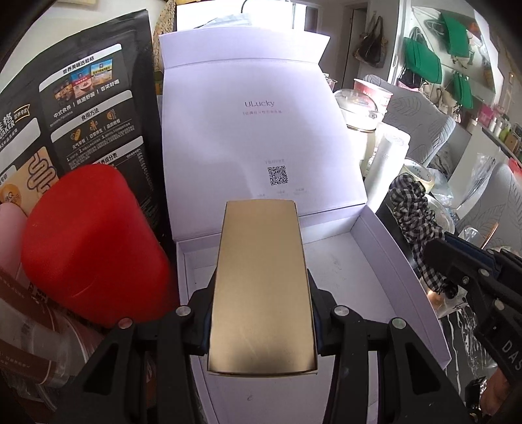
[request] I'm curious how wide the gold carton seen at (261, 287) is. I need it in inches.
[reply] ~1.7 inches
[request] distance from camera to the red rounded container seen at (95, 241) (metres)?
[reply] ~0.076 metres
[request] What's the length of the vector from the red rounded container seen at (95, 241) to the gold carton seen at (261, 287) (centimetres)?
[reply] ~8.7 centimetres
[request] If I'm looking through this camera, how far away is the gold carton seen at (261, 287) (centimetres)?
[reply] ~8.7 centimetres
